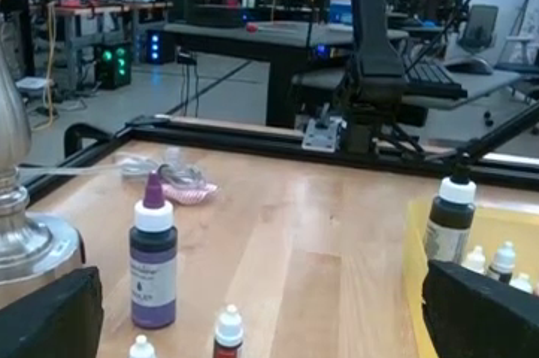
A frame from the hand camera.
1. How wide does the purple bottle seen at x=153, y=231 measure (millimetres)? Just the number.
31
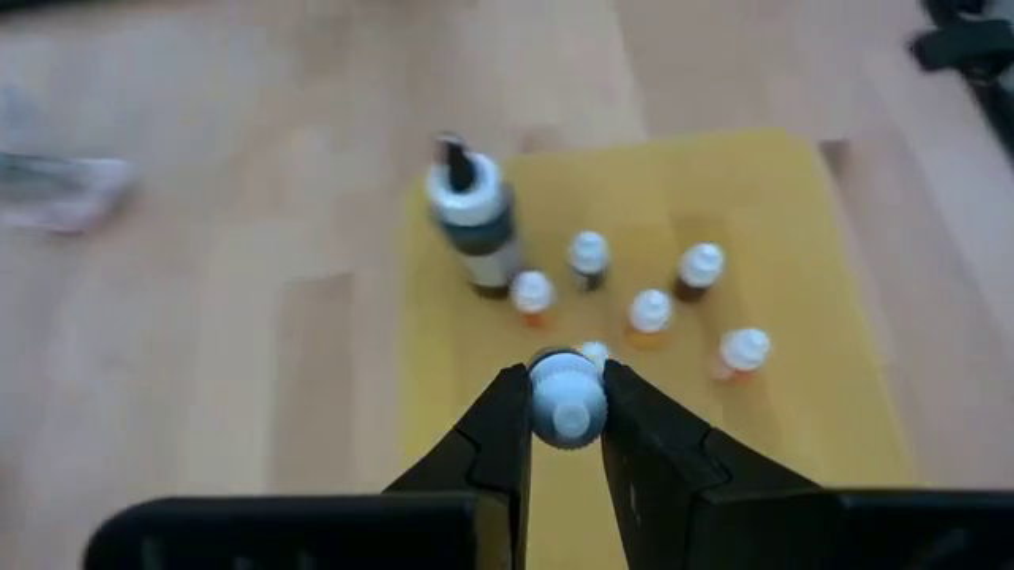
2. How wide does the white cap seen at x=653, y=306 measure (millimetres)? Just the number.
19
